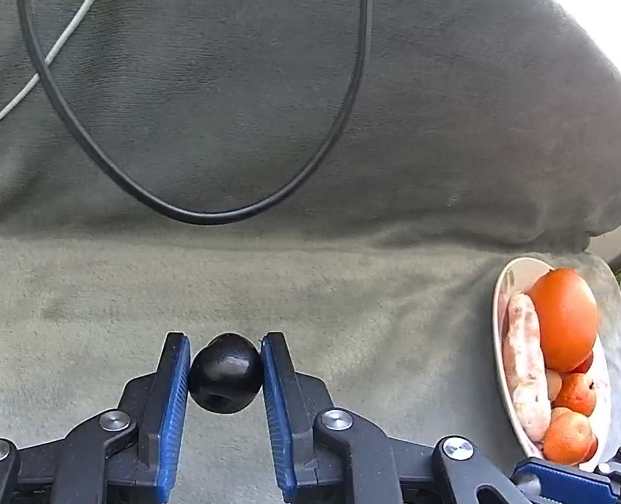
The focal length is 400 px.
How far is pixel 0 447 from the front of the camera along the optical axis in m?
0.06

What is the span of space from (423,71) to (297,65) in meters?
0.07

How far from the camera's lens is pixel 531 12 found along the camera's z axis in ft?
0.51

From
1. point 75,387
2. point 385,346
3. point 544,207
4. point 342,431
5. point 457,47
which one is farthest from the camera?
point 544,207

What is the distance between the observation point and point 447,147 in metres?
0.23

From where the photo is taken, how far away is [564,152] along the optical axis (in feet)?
0.88

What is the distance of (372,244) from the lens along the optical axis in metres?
0.28

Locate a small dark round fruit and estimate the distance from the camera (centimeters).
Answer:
[224, 373], 10.8 centimeters

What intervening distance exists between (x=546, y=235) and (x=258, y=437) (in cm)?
35.7

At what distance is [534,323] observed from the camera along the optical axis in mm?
245

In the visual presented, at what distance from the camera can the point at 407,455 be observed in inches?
2.96

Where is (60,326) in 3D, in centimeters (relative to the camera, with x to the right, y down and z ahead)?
(-11.0, 3.5, 15.1)

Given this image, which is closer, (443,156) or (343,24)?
(343,24)

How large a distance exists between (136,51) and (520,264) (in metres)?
0.29

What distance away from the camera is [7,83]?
0.404 ft

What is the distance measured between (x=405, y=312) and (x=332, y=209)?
0.08 m

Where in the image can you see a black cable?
[206, 215]

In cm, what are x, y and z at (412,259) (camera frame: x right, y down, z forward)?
(7.2, 0.6, 27.4)

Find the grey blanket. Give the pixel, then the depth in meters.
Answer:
[38, 317], 0.147 meters

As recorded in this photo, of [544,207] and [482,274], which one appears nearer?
[482,274]
